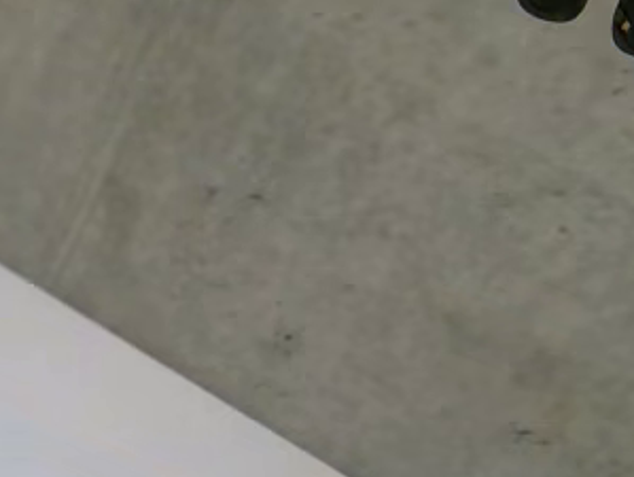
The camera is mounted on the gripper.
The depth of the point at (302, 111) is 66.6 cm.
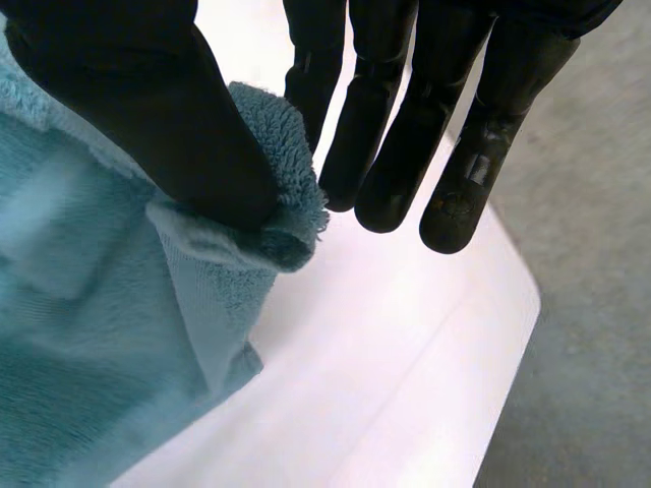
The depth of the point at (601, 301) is 61.9 cm.
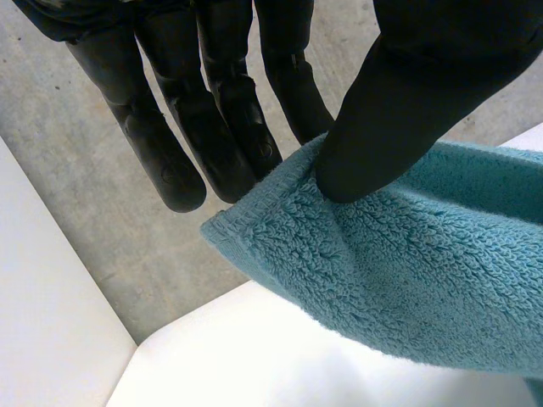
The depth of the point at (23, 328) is 41.2 cm.
